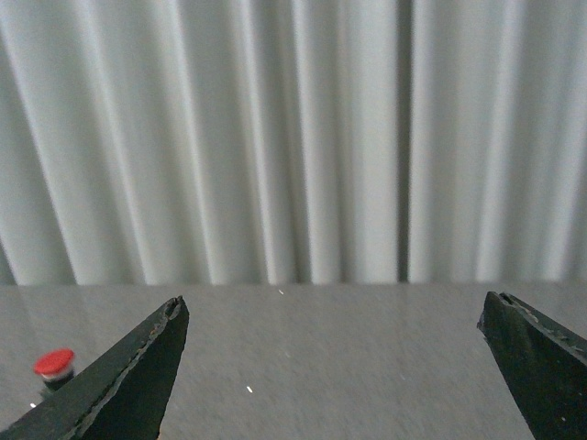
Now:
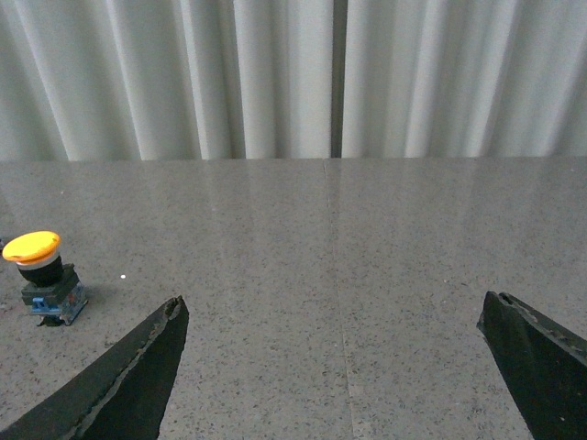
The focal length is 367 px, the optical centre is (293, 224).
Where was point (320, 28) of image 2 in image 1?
[384, 165]
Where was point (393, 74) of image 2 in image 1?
[458, 199]
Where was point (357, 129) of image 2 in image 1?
[424, 253]
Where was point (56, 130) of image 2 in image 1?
[136, 254]
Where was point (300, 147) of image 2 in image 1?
[365, 269]
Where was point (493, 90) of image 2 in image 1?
[569, 212]
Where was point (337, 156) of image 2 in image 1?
[405, 280]
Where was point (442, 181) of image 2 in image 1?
hidden
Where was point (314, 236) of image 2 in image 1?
[394, 397]
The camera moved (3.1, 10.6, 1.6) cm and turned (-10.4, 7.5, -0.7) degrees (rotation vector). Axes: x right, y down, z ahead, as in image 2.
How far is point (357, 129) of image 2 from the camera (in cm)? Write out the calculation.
In image 1: (424, 253)
Lens distortion: small
With the camera's turn undone = (424, 253) rotated by (10.4, -7.5, 0.7) degrees = (372, 188)
Parallax in y = 188 - 129 = 59 px
Pixels from centre = 188 - 224 = -36 px
Depth = (focal length * move down - pixels from centre * move ahead) / parallax = (367 * 10.6 - (-36) * 1.6) / 59 = (3890.2 - (-57.6)) / 59 = 3947.8 / 59 = 66.9 cm
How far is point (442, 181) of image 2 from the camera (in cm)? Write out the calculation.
In image 1: hidden, so can't triangulate
Depth by eye ≈ 57.4 cm
